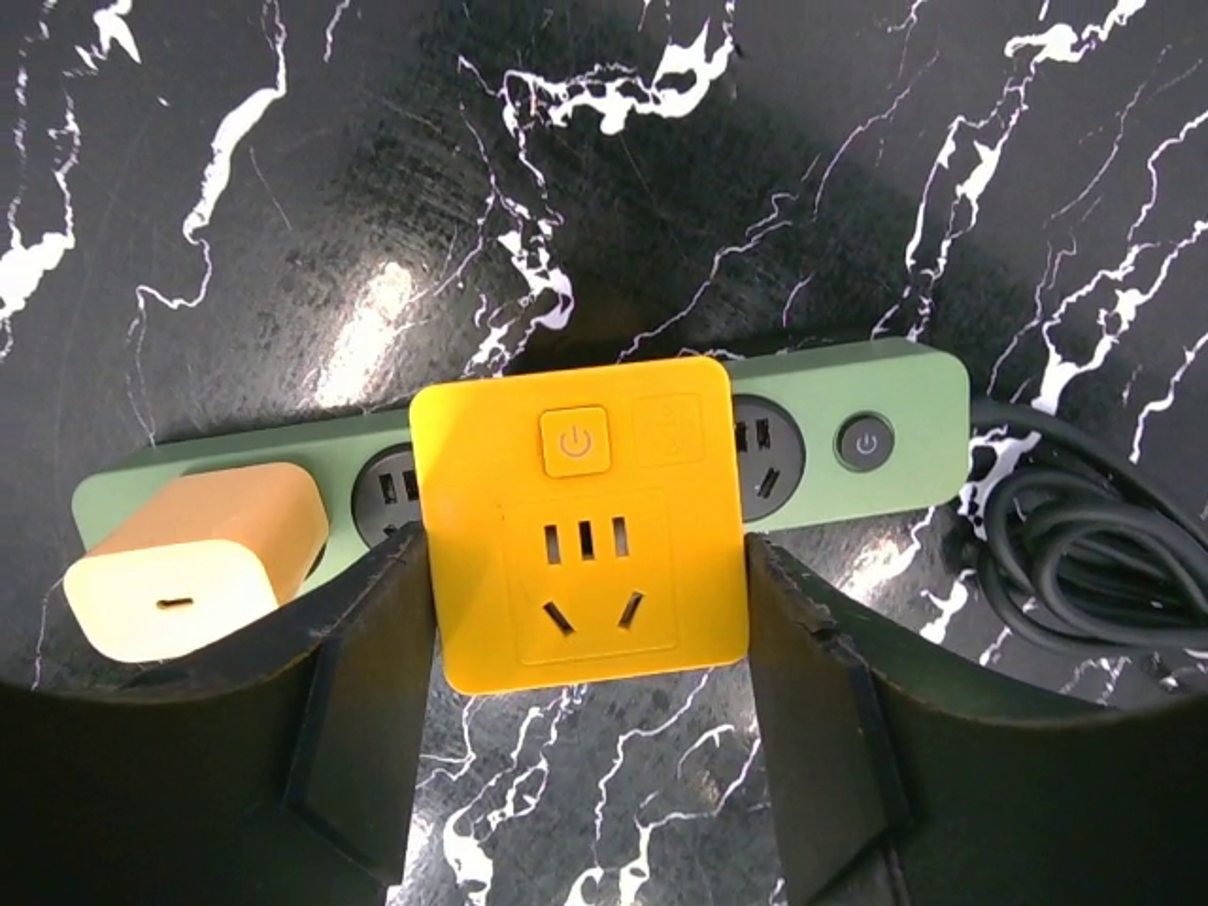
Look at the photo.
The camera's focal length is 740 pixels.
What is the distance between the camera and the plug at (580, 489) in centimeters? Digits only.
14
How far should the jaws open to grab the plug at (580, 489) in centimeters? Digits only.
6
